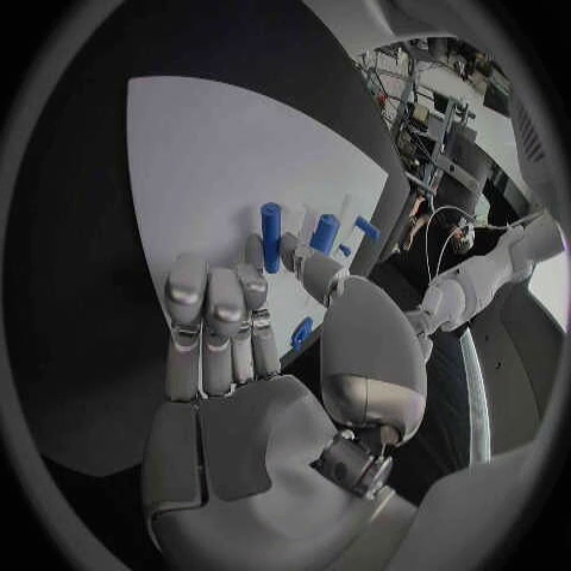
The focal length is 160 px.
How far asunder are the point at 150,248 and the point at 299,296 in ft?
0.723

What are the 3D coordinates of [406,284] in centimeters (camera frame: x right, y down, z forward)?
(197.0, 0.4, 205.8)

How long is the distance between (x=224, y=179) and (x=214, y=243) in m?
0.040

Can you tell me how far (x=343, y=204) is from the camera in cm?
20.1

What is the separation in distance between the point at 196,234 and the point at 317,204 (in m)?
0.127

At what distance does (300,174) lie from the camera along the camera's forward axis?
0.130 meters

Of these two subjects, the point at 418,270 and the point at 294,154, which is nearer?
the point at 294,154

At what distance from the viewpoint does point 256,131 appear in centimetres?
8.7

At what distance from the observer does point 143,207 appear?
68 millimetres

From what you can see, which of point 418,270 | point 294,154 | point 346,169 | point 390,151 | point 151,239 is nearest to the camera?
point 151,239

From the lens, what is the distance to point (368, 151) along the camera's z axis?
0.179 meters

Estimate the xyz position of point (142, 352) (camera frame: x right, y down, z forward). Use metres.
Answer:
(-0.138, 0.054, 0.117)

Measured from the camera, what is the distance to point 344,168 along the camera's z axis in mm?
162

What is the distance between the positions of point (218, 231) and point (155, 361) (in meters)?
0.134

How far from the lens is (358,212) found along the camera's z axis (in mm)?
242

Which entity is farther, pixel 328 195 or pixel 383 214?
pixel 383 214

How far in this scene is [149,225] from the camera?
2.96 inches

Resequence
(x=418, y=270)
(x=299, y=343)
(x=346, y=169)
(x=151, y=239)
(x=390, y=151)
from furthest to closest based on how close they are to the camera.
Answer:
1. (x=418, y=270)
2. (x=299, y=343)
3. (x=390, y=151)
4. (x=346, y=169)
5. (x=151, y=239)

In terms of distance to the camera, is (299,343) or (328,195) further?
(299,343)

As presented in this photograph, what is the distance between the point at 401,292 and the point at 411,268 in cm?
50.1

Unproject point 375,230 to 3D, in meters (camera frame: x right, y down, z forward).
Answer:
(0.150, -0.070, 0.223)

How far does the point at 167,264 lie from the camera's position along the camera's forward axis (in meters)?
0.096

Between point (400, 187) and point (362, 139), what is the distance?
34.6 cm
